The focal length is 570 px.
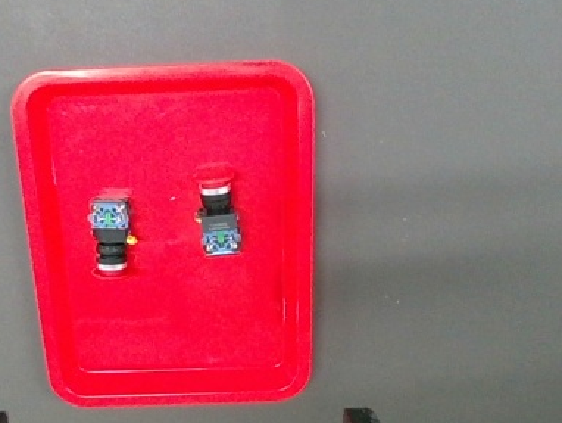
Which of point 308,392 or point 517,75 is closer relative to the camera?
point 517,75

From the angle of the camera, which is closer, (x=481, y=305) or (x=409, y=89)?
(x=409, y=89)

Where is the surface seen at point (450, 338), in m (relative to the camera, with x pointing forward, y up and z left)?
(0.608, -0.131, -0.174)

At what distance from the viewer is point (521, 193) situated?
0.57 m

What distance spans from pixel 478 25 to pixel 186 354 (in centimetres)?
41.7

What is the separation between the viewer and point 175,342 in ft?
1.89

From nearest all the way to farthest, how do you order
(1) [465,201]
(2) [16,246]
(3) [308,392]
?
1. (2) [16,246]
2. (1) [465,201]
3. (3) [308,392]

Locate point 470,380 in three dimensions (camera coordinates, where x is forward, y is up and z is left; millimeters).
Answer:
(624, -180, -199)

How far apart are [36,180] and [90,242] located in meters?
0.08

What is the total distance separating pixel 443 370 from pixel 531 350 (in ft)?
0.30

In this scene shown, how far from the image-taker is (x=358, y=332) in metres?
0.60

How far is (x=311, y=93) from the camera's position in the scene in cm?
50.6

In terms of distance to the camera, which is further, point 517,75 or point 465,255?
point 465,255

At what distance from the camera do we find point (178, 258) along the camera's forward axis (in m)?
0.55

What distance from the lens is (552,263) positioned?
1.959 feet

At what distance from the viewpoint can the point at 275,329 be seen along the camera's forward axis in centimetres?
58.5

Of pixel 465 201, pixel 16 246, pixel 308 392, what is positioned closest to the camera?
pixel 16 246

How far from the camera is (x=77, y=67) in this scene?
500mm

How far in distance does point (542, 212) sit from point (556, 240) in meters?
0.03

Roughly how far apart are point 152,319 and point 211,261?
86mm

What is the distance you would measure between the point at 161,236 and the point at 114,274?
0.06 meters

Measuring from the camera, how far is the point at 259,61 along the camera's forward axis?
507 millimetres

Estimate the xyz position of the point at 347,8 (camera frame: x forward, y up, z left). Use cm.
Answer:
(51.4, 17.7, -5.7)
